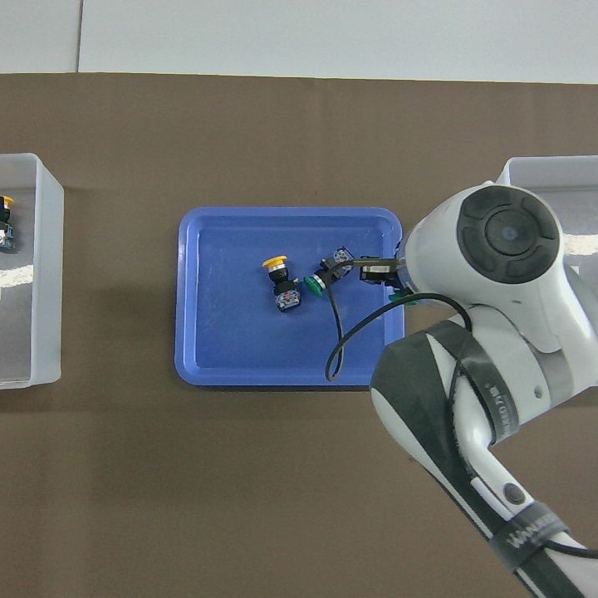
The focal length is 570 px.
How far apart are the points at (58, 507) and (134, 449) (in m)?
0.13
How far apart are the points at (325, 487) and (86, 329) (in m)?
0.43
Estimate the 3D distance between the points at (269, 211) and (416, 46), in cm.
37.8
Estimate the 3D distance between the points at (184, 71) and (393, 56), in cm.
34.3
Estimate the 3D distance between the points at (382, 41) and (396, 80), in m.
0.07
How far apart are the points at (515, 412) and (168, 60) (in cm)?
79.9
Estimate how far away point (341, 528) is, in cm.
83.4
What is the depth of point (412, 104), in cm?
92.8
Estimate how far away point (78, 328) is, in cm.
86.2
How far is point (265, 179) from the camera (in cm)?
90.2
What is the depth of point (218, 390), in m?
0.86
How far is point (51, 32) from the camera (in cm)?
93.9
